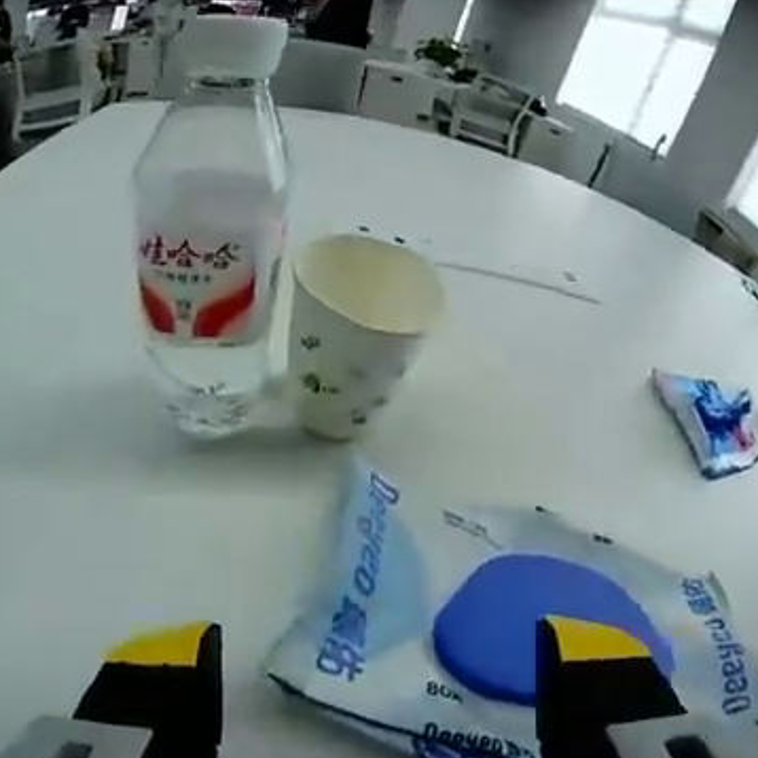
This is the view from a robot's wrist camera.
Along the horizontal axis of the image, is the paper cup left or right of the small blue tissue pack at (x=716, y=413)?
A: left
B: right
A: left
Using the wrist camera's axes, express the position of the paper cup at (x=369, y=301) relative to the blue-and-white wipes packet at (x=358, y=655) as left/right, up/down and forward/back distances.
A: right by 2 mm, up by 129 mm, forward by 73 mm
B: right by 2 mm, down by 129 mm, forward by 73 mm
A: right by 2 mm, up by 129 mm, forward by 73 mm
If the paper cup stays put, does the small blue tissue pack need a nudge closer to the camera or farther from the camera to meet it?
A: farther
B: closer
B: closer
